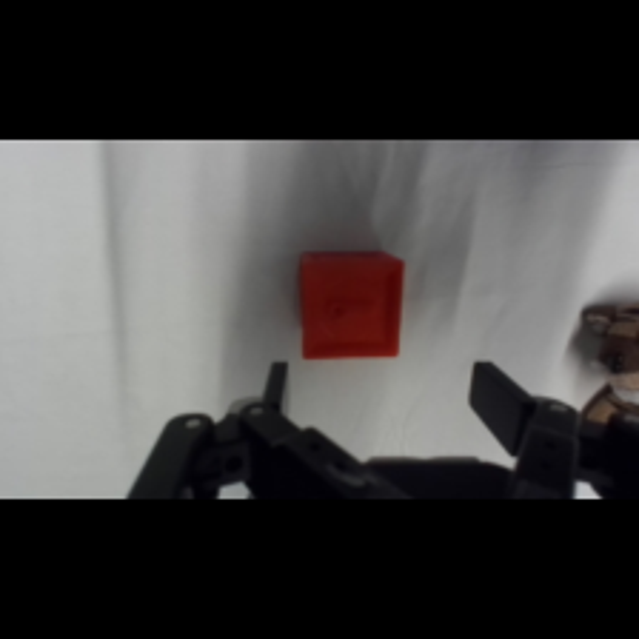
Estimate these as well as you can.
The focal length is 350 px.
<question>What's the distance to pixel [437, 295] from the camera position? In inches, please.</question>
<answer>roughly 9.3in</answer>
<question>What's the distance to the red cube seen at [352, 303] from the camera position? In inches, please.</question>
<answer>roughly 7.2in</answer>
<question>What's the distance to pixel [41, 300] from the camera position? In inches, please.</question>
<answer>roughly 9.1in</answer>
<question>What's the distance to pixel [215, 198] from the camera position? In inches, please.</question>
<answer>roughly 8.5in</answer>
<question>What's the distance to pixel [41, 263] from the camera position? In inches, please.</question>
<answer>roughly 8.9in</answer>
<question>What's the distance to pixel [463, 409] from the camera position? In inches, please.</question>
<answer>roughly 10.4in</answer>
